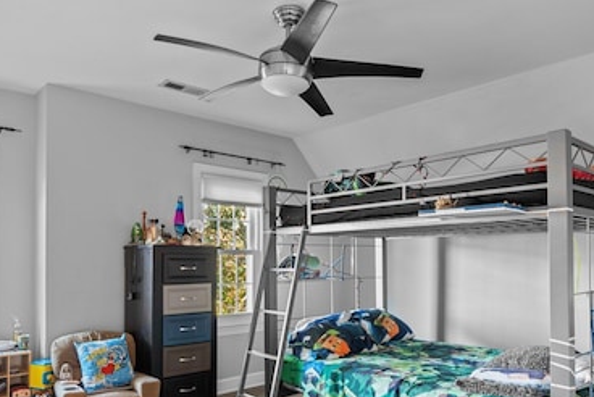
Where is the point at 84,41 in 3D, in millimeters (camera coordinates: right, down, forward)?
(-1324, -968, 3151)

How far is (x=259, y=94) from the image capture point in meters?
4.18

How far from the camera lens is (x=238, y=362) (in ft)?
15.8

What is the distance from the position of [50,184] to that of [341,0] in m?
2.55

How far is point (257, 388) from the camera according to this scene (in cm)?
474

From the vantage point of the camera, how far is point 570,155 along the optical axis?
2554 mm

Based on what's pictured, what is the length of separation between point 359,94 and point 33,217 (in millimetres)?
2824

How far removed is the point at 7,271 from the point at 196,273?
148 cm

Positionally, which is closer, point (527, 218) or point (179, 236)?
point (527, 218)

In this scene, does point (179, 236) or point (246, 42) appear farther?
point (179, 236)

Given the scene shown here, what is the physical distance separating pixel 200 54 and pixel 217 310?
2.35m

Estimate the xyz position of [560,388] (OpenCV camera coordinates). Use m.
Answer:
(1.29, 0.94, 2.48)

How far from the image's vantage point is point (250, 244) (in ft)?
17.2

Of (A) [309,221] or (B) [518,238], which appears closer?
(A) [309,221]

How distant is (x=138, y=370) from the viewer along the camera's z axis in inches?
152

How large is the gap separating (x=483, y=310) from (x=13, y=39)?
4.39 metres

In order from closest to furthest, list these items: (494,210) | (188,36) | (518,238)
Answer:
(494,210) < (188,36) < (518,238)

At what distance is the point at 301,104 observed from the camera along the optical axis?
4.39 metres

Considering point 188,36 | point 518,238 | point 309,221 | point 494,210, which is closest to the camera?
point 494,210

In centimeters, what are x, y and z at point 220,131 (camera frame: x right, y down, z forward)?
(-76, -64, 499)

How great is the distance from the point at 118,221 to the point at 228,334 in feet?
5.07

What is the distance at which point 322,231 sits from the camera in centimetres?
366

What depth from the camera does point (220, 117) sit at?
4809 millimetres
